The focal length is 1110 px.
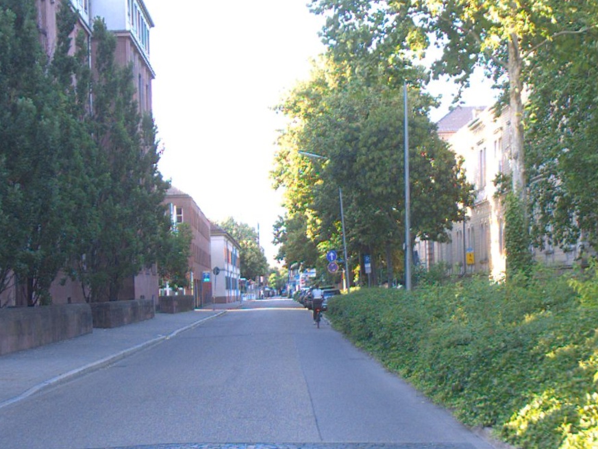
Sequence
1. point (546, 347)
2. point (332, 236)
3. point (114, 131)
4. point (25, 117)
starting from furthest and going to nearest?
1. point (332, 236)
2. point (114, 131)
3. point (25, 117)
4. point (546, 347)

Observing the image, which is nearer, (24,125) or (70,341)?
(24,125)

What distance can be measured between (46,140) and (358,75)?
8390mm

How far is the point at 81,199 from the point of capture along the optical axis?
38.0m

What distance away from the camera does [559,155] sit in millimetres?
46490

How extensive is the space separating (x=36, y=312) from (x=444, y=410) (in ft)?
79.5

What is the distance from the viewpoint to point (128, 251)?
53.7 metres

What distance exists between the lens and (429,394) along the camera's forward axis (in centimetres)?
1546

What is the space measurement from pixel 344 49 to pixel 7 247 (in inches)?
379

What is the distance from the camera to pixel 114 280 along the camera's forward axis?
1920 inches

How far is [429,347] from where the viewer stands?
54.7ft

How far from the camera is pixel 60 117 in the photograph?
31475 millimetres

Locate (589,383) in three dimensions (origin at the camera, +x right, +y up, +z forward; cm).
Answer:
(284, -148, 1075)

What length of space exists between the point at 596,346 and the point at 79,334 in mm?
27686

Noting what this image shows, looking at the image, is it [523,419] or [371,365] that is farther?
[371,365]

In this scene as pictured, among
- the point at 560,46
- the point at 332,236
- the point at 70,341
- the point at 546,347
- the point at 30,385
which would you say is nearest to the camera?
the point at 546,347

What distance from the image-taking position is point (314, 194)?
73074 millimetres

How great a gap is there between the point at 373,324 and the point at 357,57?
712 centimetres

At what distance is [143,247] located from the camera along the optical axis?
2110 inches

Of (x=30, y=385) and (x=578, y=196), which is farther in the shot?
(x=578, y=196)

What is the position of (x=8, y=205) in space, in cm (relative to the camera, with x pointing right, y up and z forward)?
(-695, 42, 2655)

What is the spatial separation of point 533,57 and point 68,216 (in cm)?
1405

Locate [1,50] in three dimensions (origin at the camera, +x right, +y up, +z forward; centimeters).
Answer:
(-708, 394, 2664)
